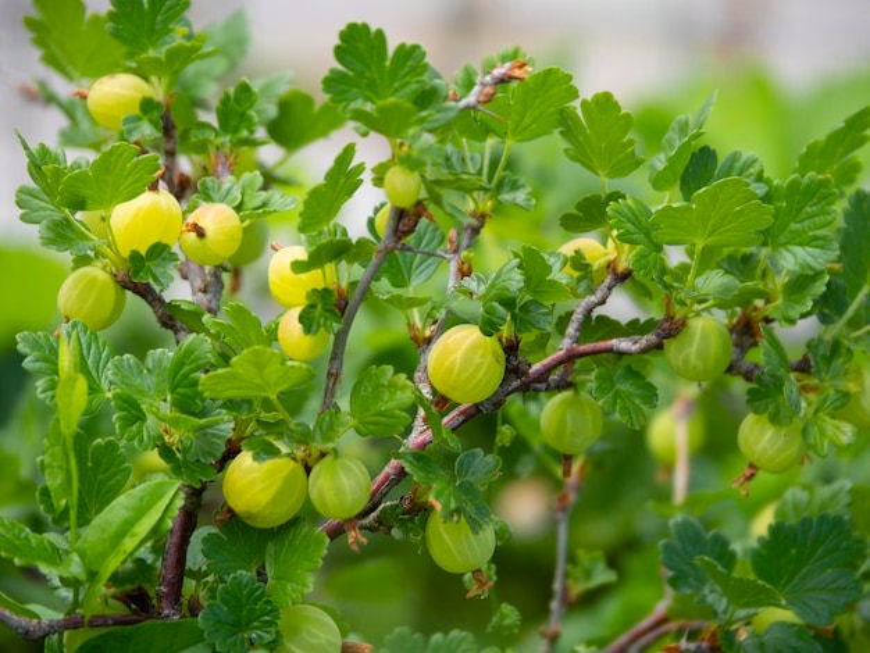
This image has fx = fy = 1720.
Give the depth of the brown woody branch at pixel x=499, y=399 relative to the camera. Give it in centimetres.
~35.5 cm
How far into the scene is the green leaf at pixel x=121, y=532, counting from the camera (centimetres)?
~32.5 cm
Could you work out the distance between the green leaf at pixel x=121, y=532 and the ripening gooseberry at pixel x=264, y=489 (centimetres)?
~2.9 cm
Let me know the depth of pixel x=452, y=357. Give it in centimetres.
~34.2 cm
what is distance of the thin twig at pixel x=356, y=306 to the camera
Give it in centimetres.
~33.4 cm
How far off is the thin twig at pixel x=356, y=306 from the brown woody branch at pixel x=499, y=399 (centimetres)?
~4.0 cm
